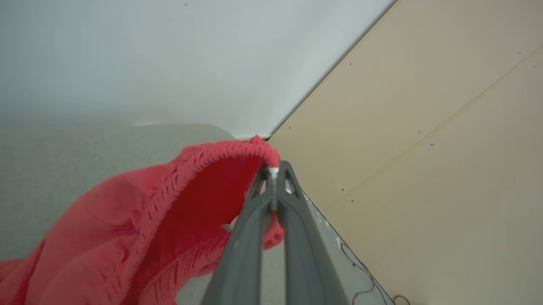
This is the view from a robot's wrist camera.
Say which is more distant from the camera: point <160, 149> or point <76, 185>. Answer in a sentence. That would be point <160, 149>.
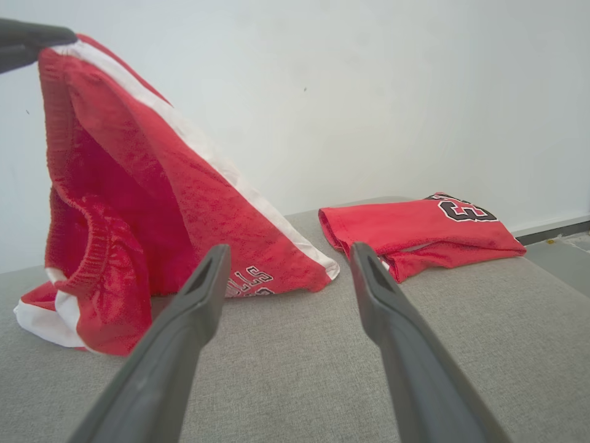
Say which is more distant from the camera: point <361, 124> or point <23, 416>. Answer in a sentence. That would be point <361, 124>.
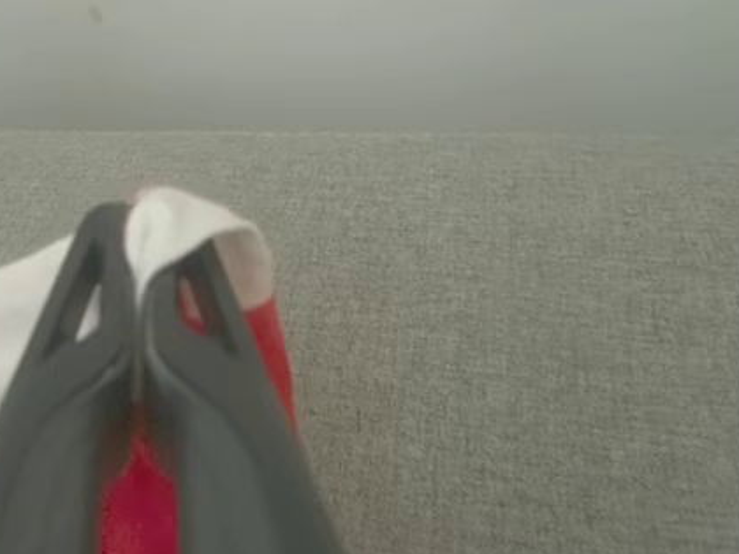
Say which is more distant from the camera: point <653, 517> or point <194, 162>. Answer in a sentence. That would be point <194, 162>.
